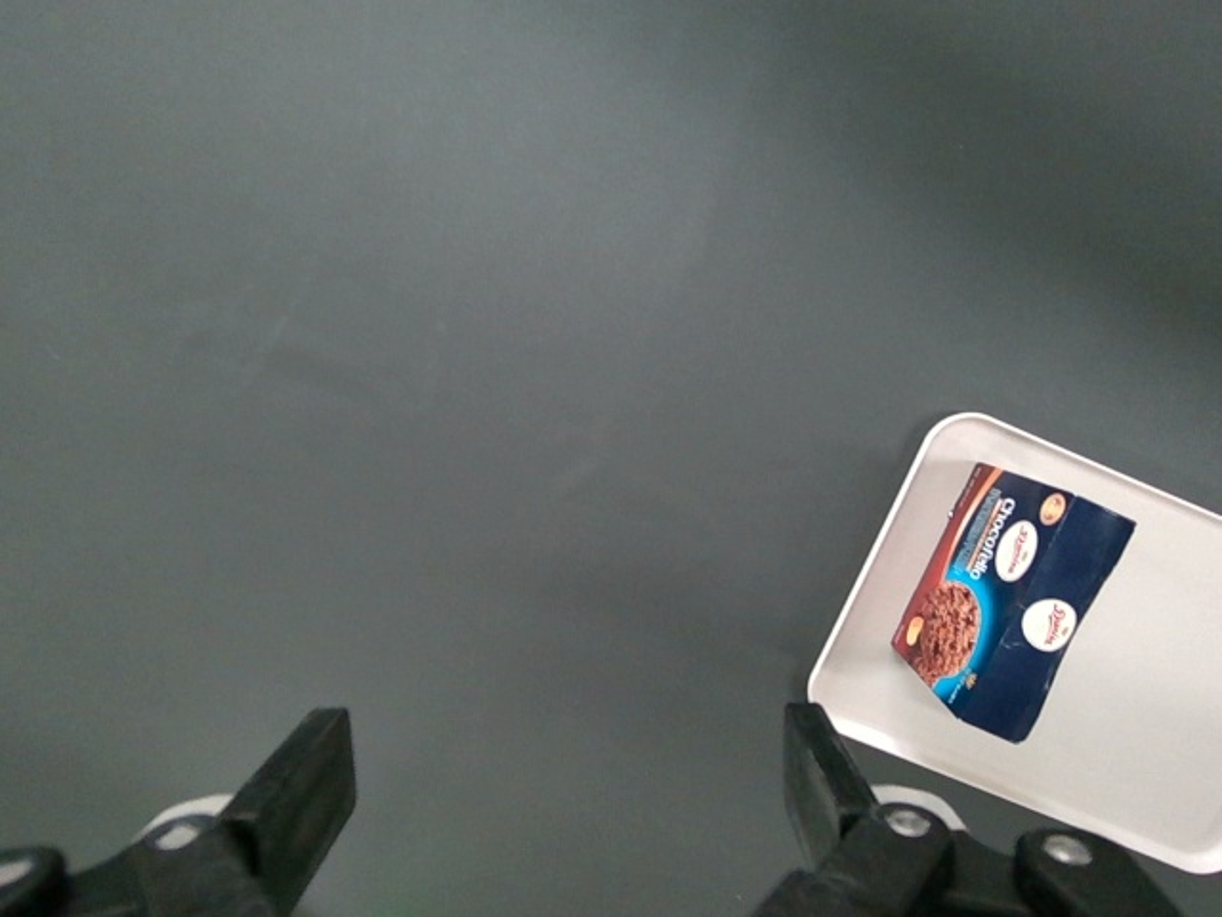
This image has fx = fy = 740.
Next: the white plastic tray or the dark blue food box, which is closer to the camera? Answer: The dark blue food box.
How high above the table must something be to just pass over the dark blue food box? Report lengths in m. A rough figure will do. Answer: 0.12 m.
